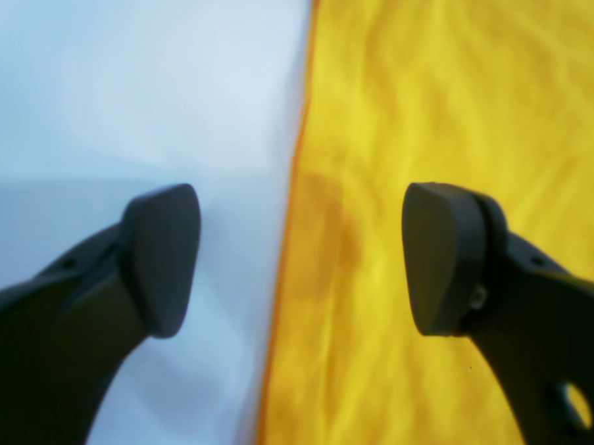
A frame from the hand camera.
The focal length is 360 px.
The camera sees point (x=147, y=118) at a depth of 130 mm.
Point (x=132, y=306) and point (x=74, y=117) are 82 mm apart.
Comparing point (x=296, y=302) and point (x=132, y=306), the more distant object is point (x=296, y=302).
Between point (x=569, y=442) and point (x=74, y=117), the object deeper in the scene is point (x=74, y=117).
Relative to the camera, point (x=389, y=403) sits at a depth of 133 mm.
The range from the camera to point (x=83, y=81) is 128 mm.
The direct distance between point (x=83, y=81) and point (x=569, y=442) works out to 166 mm.
